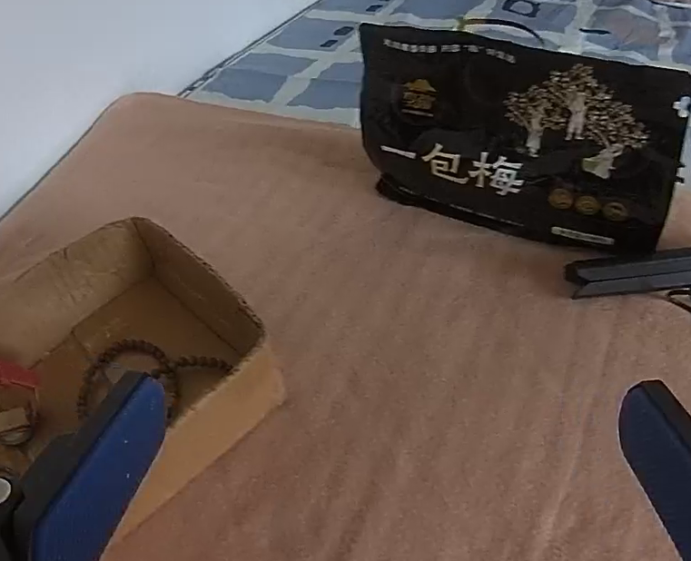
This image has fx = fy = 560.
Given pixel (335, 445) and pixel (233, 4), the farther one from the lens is pixel (233, 4).
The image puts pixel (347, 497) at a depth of 11.5 inches.
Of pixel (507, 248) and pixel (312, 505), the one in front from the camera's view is pixel (312, 505).
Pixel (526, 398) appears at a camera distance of 12.6 inches.
